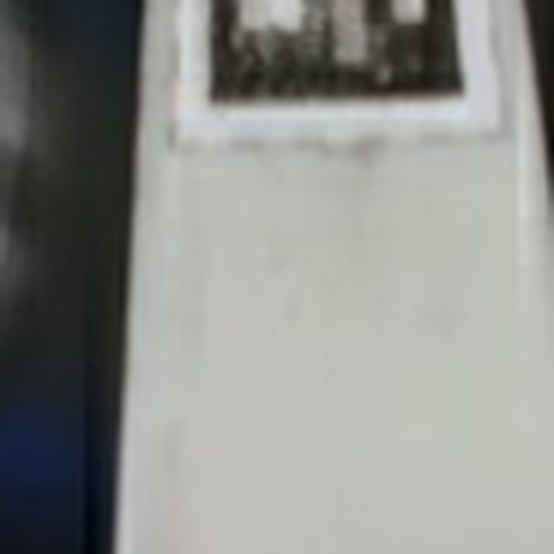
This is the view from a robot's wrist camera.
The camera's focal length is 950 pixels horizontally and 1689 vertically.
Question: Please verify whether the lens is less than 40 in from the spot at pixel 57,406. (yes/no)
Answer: yes

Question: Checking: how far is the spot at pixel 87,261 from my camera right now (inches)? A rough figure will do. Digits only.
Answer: 16

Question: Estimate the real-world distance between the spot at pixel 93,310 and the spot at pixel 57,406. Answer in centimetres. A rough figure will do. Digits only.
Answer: 3

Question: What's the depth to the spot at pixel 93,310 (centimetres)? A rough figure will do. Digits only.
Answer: 39

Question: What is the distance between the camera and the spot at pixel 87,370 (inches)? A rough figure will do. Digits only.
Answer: 15

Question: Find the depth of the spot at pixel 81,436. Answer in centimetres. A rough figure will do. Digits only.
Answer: 38

